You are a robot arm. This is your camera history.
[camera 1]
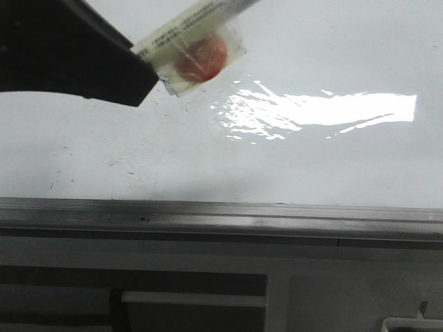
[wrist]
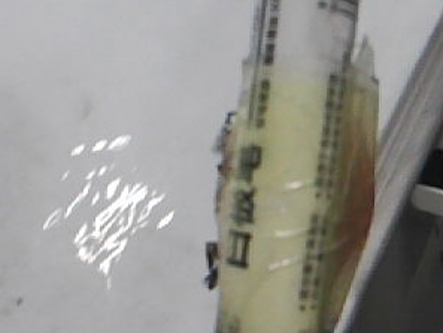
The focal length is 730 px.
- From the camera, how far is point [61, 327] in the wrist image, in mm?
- 211 mm
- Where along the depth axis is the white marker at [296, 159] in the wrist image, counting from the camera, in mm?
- 111 mm
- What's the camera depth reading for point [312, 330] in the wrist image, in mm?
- 114 mm
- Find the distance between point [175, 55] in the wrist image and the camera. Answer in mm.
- 246 mm
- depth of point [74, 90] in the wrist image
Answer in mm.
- 229 mm
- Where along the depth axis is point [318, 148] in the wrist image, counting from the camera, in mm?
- 112 mm
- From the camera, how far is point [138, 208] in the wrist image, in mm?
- 229 mm
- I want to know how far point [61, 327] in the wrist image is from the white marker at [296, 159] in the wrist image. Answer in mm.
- 124 mm
